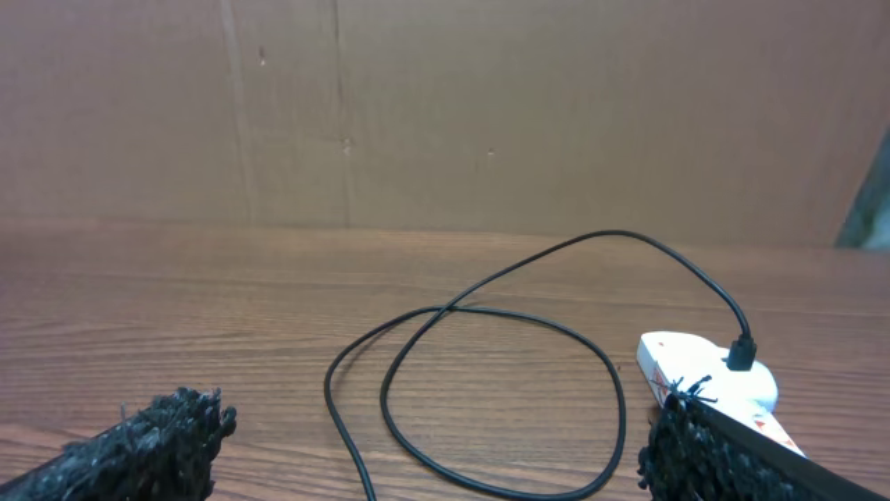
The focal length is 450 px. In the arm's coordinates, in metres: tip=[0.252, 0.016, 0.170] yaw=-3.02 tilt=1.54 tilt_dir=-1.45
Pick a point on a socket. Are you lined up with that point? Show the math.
Socket: pixel (690, 365)
Where the gripper would land if it went straight down: below the picture
Gap right in the picture ≈ 0.178 m
Gap up in the picture ≈ 0.183 m
Picture right, in the arm's axes = (cos(yaw), sin(yaw)) = (cos(-3.02), sin(-3.02)) = (-0.993, -0.121)
Picture up, in the arm's axes = (-sin(yaw), cos(yaw)) = (0.121, -0.993)
Move = gap right * picture right + gap up * picture up = 0.178 * (-0.993, -0.121) + 0.183 * (0.121, -0.993) = (-0.155, -0.203) m
Target = tip + move = (0.252, 0.016) + (-0.155, -0.203) = (0.097, -0.187) m
Distance to move = sqrt((-0.155)^2 + (-0.203)^2) = 0.255 m
Lined up (within 0.02 m)? 0.255 >= 0.02, so no
